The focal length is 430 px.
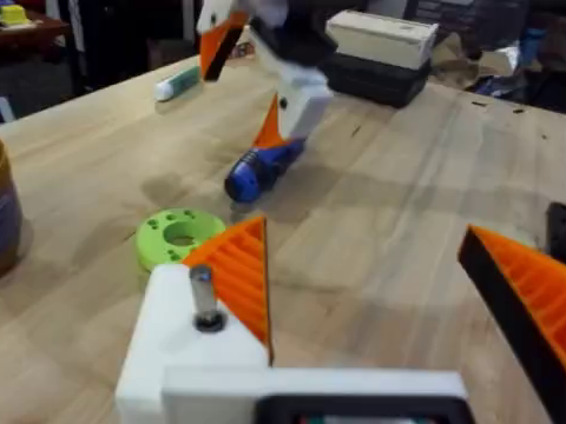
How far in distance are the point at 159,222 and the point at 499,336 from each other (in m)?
0.327

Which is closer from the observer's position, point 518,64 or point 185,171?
point 185,171

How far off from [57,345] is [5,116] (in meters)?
1.369

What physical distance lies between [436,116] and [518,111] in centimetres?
19.4

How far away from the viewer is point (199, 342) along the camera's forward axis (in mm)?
121

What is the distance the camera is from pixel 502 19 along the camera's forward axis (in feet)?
4.504

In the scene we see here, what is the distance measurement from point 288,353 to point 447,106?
65.6 cm

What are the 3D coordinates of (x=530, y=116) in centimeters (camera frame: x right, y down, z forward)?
(46.4, -18.1, 83.2)

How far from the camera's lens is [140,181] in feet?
1.686

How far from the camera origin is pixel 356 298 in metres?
0.395

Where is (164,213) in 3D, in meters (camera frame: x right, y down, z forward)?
(-0.121, 0.002, 0.432)

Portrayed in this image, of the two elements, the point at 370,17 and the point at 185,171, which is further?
the point at 370,17

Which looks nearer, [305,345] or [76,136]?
[305,345]

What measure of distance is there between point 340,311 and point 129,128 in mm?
426

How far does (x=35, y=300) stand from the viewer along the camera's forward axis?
1.153 ft

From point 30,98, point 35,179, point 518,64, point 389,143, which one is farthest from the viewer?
point 30,98

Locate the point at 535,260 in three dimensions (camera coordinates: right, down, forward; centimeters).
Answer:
(10.1, 2.0, 17.7)

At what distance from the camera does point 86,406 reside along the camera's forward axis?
28.5 centimetres

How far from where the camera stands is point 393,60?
2.644 ft

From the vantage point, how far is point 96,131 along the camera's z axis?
0.608 meters

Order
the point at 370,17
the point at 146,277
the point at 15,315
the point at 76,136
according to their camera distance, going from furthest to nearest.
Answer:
1. the point at 370,17
2. the point at 76,136
3. the point at 146,277
4. the point at 15,315

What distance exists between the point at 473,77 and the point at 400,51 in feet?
2.369

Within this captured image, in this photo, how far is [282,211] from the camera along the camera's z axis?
49.4cm
